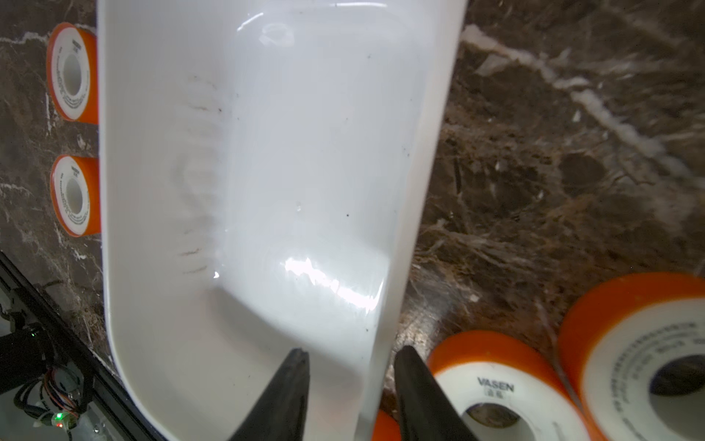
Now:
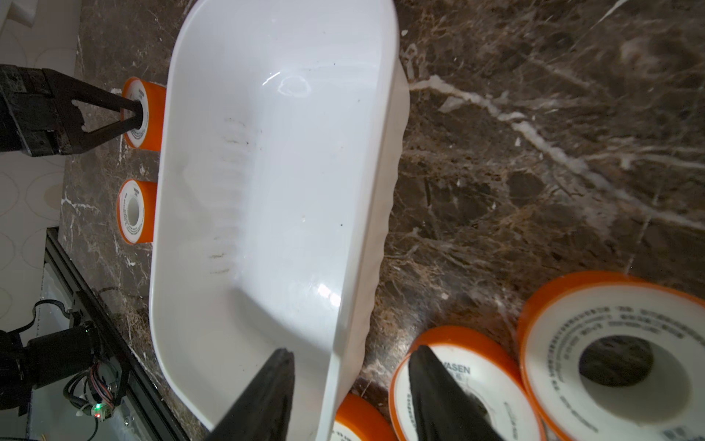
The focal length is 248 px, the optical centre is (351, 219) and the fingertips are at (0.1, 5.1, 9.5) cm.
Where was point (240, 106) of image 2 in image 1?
[209, 64]
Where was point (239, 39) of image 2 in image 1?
out of view
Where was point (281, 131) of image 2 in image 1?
[265, 94]
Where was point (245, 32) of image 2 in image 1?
out of view
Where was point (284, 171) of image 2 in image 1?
[272, 147]
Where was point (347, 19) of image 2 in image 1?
out of view
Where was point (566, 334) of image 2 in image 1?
[638, 352]
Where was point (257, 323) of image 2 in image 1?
[246, 327]
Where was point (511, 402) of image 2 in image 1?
[562, 422]
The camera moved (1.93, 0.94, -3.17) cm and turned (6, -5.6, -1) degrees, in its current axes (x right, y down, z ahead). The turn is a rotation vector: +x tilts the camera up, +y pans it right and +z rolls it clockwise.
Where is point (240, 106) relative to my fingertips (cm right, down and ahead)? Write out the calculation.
In image 1: (209, 64)
Lens distortion: small
Corrected for the turn = (209, 64) rotated by (-6, 5.6, 1) degrees = (248, 102)
Parallax in x = 248 - 240 = 8 px, too small to triangulate
Depth ≈ 20.3 cm
Right of the camera ≈ -9.1 cm
Down from the camera ≈ -8.6 cm
Offset = (right, down, depth) - fingertips = (-9.1, -8.6, 20.3) - (0.1, 5.1, 9.5) = (-9.2, -13.7, 10.8) cm
Would the fingertips close on that exact spot? no
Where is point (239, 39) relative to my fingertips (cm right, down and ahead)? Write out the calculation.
In image 1: out of view, so can't triangulate
Depth ≈ 17.2 cm
Right of the camera ≈ -7.8 cm
Down from the camera ≈ -11.6 cm
Offset = (right, down, depth) - fingertips = (-7.8, -11.6, 17.2) - (0.1, 5.1, 9.5) = (-7.9, -16.7, 7.7) cm
Would the fingertips close on that exact spot? no
